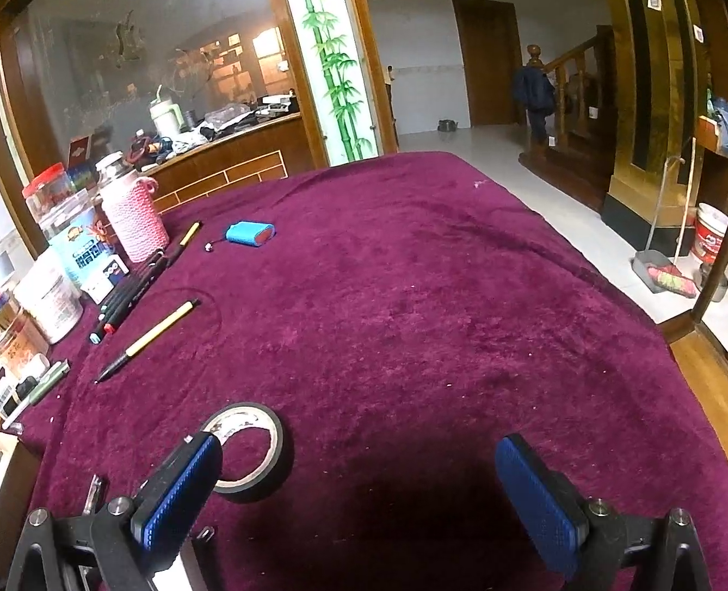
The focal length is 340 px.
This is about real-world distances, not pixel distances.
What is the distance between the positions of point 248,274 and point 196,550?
26.7cm

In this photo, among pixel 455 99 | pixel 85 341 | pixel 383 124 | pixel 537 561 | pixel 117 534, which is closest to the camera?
pixel 117 534

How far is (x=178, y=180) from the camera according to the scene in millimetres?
1012

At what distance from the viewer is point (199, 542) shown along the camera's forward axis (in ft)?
0.41

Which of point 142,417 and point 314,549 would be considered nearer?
point 314,549

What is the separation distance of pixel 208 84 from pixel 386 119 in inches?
27.73

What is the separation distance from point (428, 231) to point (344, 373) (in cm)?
19.0

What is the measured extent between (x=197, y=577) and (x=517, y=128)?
16.245ft

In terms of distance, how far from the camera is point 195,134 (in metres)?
0.98

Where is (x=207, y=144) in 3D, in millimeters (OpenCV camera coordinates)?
(-524, -534, 973)

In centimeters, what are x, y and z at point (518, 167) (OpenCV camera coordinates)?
(138.2, -119.9, 264.8)

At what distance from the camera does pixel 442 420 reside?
0.17 metres

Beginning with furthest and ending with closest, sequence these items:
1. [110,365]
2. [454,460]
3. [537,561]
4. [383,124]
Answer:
[383,124] > [110,365] > [454,460] > [537,561]

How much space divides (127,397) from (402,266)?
10.62 inches

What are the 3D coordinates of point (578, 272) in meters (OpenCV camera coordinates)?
(0.174, -0.024, 0.232)

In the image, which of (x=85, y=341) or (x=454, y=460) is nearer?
(x=454, y=460)

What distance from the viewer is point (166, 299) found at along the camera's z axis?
1.108ft

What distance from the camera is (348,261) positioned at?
1.040 ft

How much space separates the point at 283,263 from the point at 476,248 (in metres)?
0.19

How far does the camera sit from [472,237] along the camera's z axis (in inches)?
12.28

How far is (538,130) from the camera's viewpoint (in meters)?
2.56

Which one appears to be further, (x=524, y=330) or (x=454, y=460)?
(x=524, y=330)

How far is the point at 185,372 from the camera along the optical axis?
23.6cm
